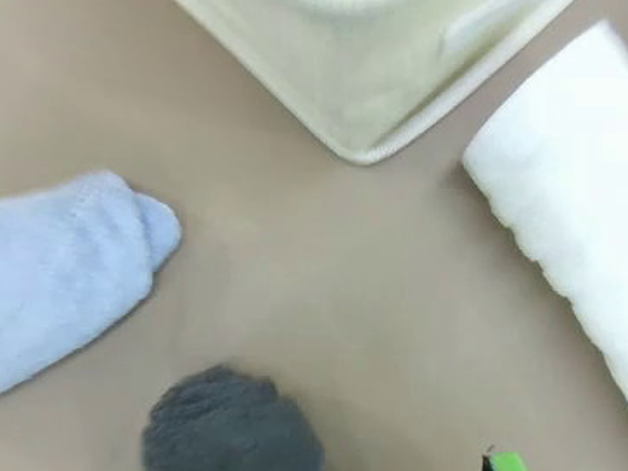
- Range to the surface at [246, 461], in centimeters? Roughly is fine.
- about 23 cm
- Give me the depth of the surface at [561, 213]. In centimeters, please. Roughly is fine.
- about 23 cm
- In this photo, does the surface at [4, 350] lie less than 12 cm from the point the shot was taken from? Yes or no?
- no
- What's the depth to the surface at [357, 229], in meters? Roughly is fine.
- about 0.30 m
